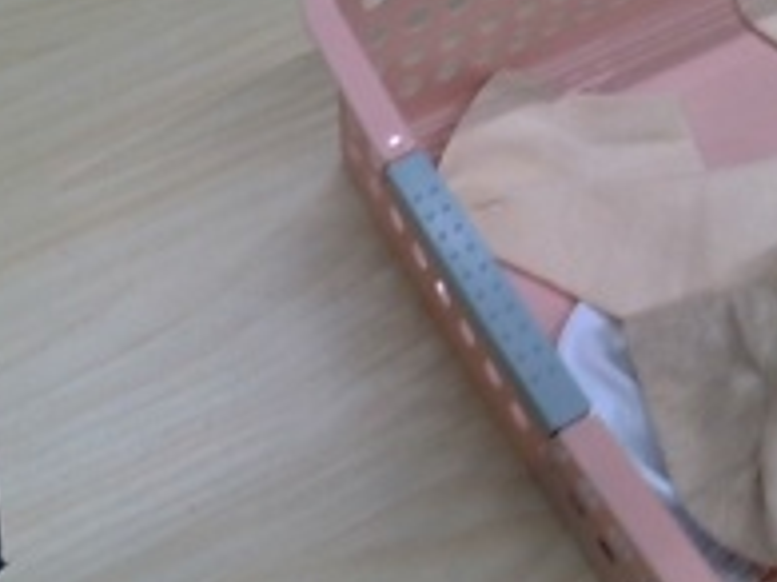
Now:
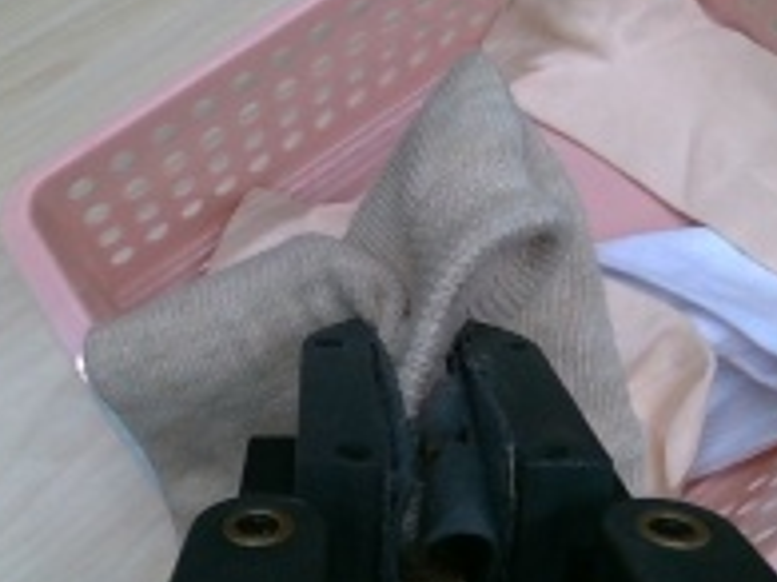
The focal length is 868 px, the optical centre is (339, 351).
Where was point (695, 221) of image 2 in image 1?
out of view
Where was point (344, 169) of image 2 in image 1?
[593, 68]
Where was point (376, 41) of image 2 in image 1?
out of view
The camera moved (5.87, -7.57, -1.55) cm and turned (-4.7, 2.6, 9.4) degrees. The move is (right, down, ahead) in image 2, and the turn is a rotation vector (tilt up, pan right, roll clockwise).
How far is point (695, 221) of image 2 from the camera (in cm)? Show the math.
In image 1: out of view, so can't triangulate
Depth ≈ 32.8 cm
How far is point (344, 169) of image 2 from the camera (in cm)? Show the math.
In image 1: (593, 68)
Lens distortion: small
With the camera's turn undone = (593, 68) rotated by (4.7, -2.6, -9.4) degrees = (502, -45)
Shift in y = -45 - 169 = -214 px
Pixels from centre = -45 - 351 = -396 px
Depth = (focal length × move down - pixels from centre × move ahead) / shift = (868 × (-7.57) - (-396) × (-1.55)) / (-214) = (-6570.76 - 613.8) / (-214) = -7184.56 / (-214) = 33.6 cm
